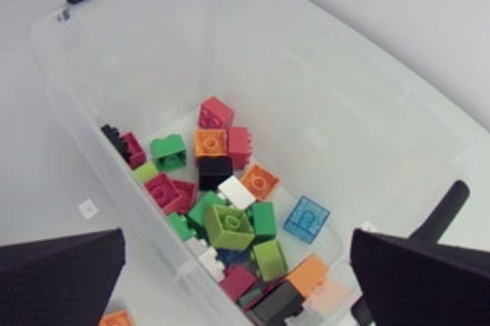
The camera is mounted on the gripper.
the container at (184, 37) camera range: 35.0 centimeters.
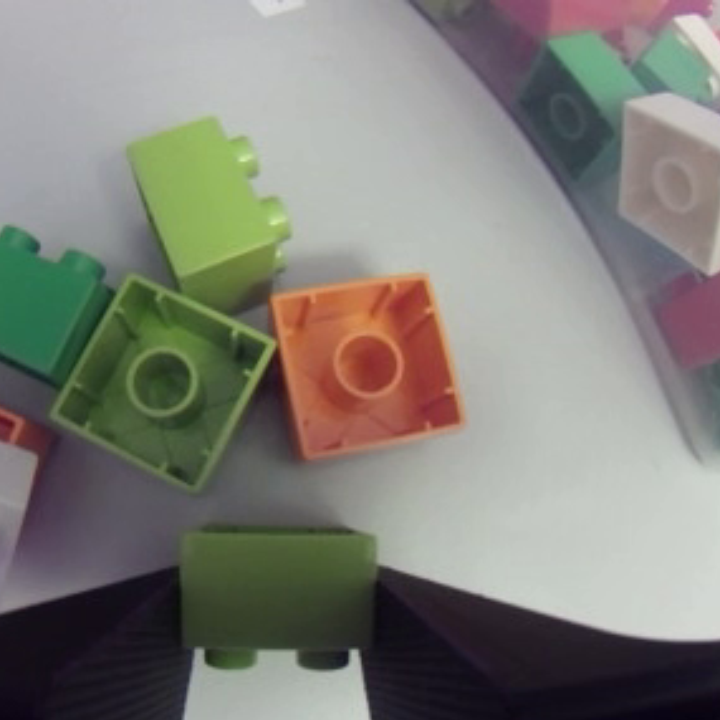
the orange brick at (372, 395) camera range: 10.4 centimeters.
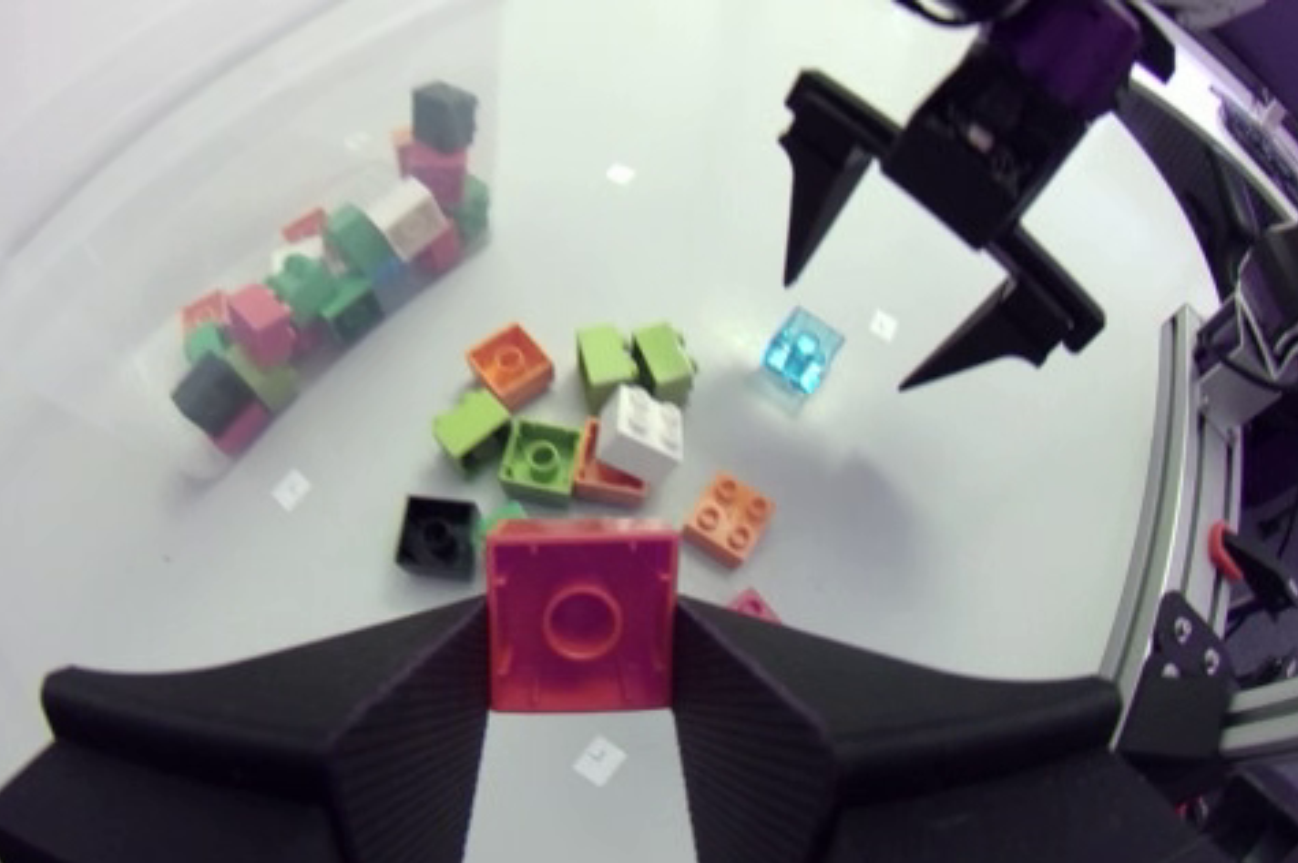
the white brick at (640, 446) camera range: 25.4 centimeters.
